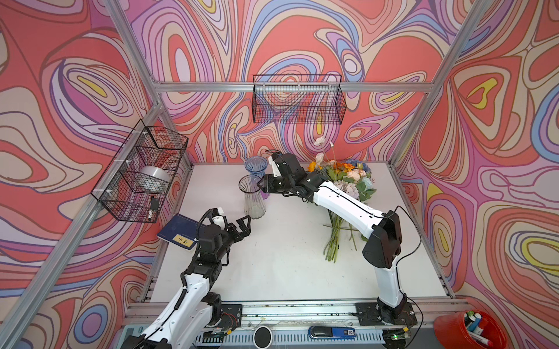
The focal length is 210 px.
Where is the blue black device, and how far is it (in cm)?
(316, 332), 66.5 cm
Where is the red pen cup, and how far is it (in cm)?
(471, 328), 66.5 cm
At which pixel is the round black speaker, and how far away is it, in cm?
(262, 336), 66.3 cm
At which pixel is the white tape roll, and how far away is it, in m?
(155, 179), 0.712 m
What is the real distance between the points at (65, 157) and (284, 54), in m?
0.79
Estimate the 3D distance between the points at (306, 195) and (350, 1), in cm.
71.0
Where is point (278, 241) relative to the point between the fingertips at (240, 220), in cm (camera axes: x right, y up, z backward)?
14.8, -10.8, -9.9
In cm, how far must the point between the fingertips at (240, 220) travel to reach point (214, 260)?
22.2
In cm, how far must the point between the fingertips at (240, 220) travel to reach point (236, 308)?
30.7
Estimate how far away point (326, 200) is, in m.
0.58
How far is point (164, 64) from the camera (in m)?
0.86
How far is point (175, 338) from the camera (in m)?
0.44
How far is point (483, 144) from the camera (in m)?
0.71
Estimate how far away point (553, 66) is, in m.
0.53
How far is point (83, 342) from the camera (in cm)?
58.7
